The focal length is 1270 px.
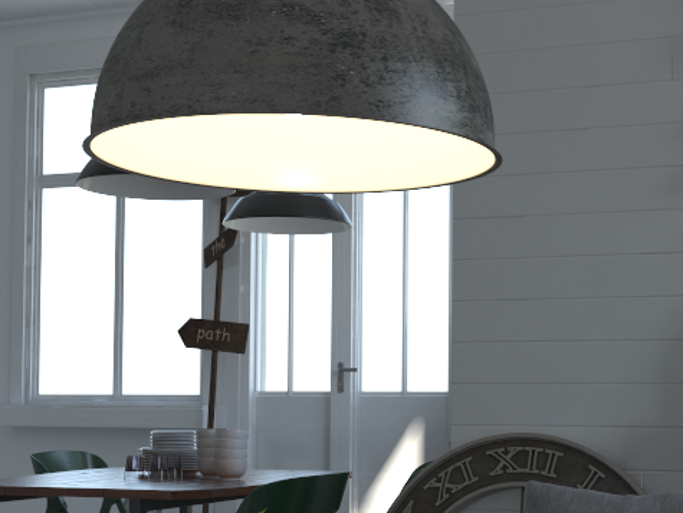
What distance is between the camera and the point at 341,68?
1.63m

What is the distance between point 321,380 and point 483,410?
302cm

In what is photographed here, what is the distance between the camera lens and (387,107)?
64.7 inches

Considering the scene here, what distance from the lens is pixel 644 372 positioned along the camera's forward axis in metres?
4.24

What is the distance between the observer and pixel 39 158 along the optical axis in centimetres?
842

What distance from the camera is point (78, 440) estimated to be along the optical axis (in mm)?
8011

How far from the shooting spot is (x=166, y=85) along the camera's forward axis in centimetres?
167

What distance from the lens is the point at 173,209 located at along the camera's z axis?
7978 millimetres

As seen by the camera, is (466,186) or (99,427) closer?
(466,186)

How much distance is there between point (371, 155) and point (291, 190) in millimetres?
148

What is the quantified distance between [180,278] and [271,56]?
635 centimetres

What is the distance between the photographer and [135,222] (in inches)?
318

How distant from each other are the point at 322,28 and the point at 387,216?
572cm

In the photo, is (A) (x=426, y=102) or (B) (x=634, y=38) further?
(B) (x=634, y=38)

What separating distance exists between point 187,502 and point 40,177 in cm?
405

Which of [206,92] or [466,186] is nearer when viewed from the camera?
[206,92]

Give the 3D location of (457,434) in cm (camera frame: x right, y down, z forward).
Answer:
(41, 63, 450)

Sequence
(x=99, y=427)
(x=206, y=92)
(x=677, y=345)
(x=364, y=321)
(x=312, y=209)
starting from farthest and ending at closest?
(x=99, y=427), (x=364, y=321), (x=312, y=209), (x=677, y=345), (x=206, y=92)

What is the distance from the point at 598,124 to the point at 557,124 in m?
0.15

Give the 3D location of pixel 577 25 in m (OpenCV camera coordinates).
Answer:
(0.83, -0.81, 4.49)

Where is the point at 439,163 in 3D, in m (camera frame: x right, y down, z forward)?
(0.16, -0.15, 2.09)

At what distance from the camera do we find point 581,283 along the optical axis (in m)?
4.37

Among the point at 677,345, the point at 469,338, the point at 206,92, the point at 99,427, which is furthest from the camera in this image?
the point at 99,427
